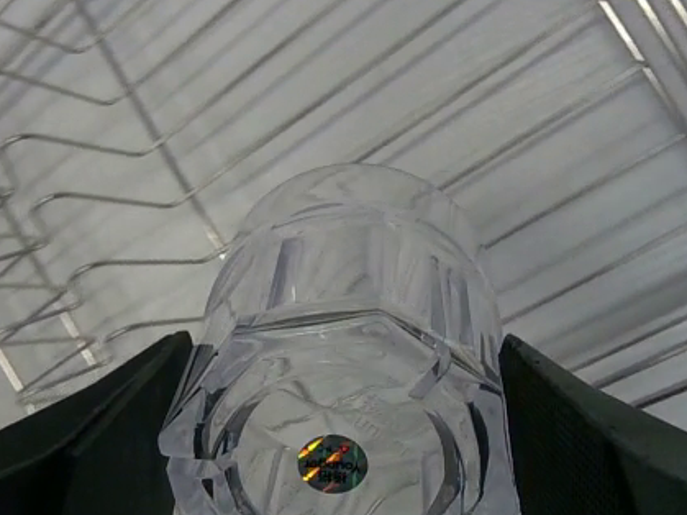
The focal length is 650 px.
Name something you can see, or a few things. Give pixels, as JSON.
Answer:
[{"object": "clear tumbler", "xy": [336, 320]}]

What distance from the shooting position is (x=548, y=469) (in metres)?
0.099

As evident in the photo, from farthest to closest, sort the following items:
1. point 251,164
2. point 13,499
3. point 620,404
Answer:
1. point 251,164
2. point 620,404
3. point 13,499

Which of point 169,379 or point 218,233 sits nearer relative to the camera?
point 169,379

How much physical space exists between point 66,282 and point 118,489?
1.014ft

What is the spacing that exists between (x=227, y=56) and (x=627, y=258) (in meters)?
0.206

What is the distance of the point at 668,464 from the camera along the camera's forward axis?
6.9cm

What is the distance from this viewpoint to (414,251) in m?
0.133

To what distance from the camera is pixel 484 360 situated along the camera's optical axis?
4.68 inches

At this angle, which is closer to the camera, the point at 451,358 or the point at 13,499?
the point at 13,499

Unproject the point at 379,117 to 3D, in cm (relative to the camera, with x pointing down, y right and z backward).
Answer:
(-6.4, 1.6, -29.3)

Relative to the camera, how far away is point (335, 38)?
29.3cm

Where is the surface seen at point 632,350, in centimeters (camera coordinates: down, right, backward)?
(4.0, 12.3, -27.4)

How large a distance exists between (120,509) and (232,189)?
24.5 centimetres

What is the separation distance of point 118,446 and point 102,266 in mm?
291

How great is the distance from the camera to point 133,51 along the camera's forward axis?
1.085 feet

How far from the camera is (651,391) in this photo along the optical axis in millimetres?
275

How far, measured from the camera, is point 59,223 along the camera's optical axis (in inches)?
14.48
